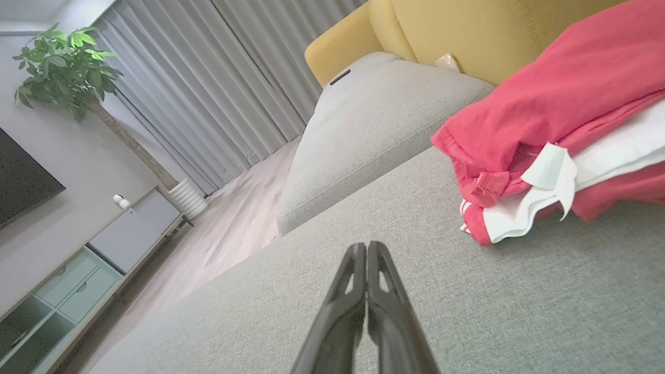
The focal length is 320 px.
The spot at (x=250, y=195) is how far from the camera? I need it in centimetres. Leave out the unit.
280
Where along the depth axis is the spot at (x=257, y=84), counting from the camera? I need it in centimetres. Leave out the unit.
379
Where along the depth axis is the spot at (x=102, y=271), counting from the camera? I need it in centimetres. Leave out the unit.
218
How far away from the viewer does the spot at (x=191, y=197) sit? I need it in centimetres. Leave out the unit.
349
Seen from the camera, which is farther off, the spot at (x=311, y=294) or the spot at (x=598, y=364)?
spot at (x=311, y=294)
